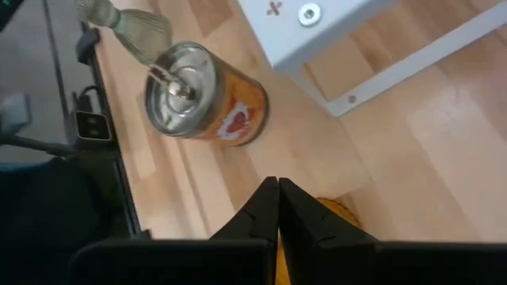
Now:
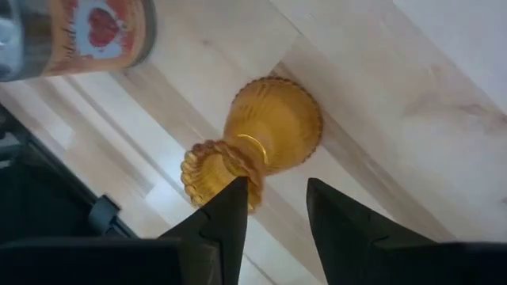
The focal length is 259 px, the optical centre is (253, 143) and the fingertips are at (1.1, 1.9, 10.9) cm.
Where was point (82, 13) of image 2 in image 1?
[233, 113]
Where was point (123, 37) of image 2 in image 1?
[243, 131]
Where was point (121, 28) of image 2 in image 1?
[245, 126]
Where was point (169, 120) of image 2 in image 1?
[238, 195]
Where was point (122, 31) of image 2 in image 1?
[244, 127]
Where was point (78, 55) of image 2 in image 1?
[214, 134]
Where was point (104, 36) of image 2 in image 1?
[235, 127]
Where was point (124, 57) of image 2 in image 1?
[234, 141]
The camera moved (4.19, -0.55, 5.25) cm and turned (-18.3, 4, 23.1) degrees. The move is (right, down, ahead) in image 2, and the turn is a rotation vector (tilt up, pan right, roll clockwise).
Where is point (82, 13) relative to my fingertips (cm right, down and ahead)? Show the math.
Match in image 1: (233, 113)
Lens distortion: small
Corrected for the turn = (233, 113) rotated by (18.3, -4, -23.1) degrees = (184, 40)
Disparity in x = 184 - 82 = 102 px
Pixels from centre = 184 - 253 = -69 px
Depth = (focal length × move right - pixels from centre × move ahead) / disparity = (259 × 4.19 - (-69) × 5.25) / 102 = (1085.21 - (-362.25)) / 102 = 1447.46 / 102 = 14.2 cm
Right of the camera = (x - centre x) × depth / focal length = (82 - 253) × 14.2 / 259 = -9.4 cm
Down from the camera = (y - centre y) × depth / focal length = (13 - 143) × 14.2 / 259 = -7.1 cm
Offset = (right, down, depth) - fingertips = (-9.4, -7.1, 14.2) - (1.1, 1.9, 10.9) = (-10.5, -9.0, 3.3) cm
Would closing now pinch that exact spot? no
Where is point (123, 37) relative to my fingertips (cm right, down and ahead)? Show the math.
Match in image 1: (243, 131)
Lens distortion: small
Corrected for the turn = (243, 131) rotated by (18.3, -4, -23.1) degrees = (202, 55)
Disparity in x = 202 - 123 = 79 px
Pixels from centre = 202 - 253 = -51 px
Depth = (focal length × move right - pixels from centre × move ahead) / disparity = (259 × 4.19 - (-51) × 5.25) / 79 = (1085.21 - (-267.75)) / 79 = 1352.96 / 79 = 17.1 cm
Right of the camera = (x - centre x) × depth / focal length = (123 - 253) × 17.1 / 259 = -8.6 cm
Down from the camera = (y - centre y) × depth / focal length = (37 - 143) × 17.1 / 259 = -7.0 cm
Offset = (right, down, depth) - fingertips = (-8.6, -7.0, 17.1) - (1.1, 1.9, 10.9) = (-9.7, -8.9, 6.2) cm
Would closing now pinch that exact spot? no
